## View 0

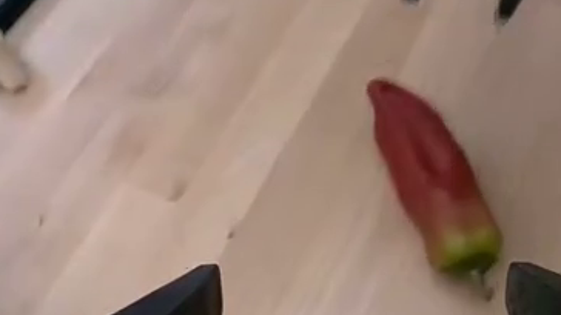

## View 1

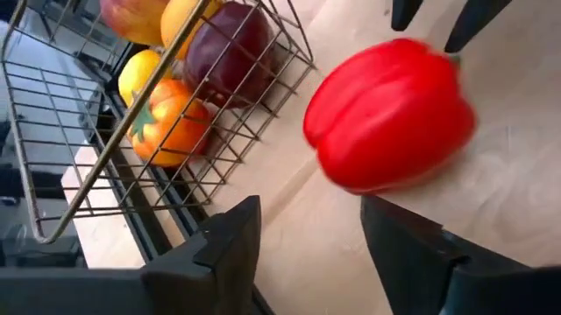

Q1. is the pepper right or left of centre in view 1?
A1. right

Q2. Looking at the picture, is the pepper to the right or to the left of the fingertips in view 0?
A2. right

